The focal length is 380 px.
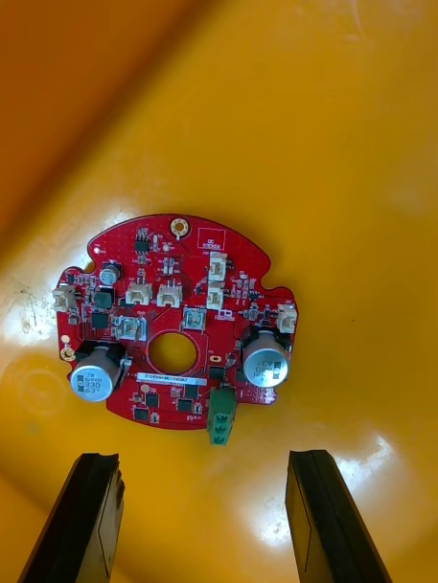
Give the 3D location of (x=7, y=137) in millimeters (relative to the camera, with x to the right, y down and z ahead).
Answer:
(-63, -46, 108)

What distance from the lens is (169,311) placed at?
0.141 meters

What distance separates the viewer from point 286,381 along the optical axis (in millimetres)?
158

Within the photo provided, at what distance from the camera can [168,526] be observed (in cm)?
17.4

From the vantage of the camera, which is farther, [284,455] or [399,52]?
[284,455]

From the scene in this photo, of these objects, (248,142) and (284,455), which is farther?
(284,455)

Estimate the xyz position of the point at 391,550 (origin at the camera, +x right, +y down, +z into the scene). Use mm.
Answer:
(79, 119, 174)

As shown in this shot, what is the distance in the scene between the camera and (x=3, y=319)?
15.3 cm

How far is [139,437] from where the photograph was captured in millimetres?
164

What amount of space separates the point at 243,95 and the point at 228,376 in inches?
4.18

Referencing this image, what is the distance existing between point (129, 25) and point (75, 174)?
5.4 cm

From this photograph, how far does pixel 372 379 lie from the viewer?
0.157m

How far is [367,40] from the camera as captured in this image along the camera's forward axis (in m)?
0.131

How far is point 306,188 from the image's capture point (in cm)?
14.2

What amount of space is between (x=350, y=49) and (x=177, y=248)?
0.093 m

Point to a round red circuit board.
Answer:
(175,323)

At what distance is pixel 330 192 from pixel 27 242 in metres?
0.119
